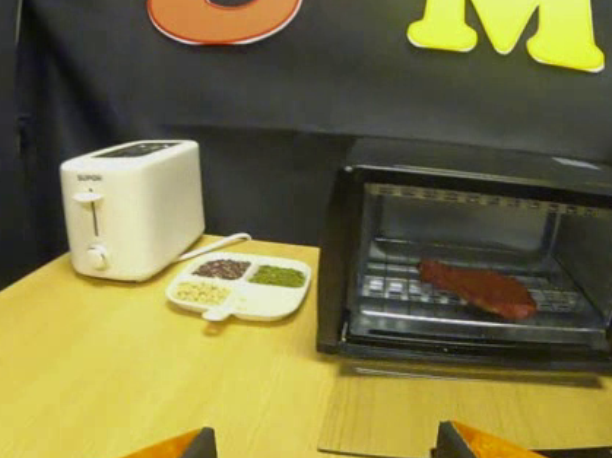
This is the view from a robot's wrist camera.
Query: When you look at this photo, can you tell me which of the two, the spot at (419, 98) or the spot at (78, 390), is positioned farther away from the camera that took it? Reply in plain English.
Result: The spot at (419, 98) is further away.
Query: Say the depth of the spot at (462, 13). Answer in cm. Reply in plain English.
Result: 64.4cm from the camera.
Query: The spot at (189, 436) is it farther from camera than the spot at (603, 114)? Yes or no?
Result: no
Query: What is the depth value of the spot at (409, 273)? Answer in cm. Reply in plain English.
Result: Roughly 49.6cm from the viewpoint.
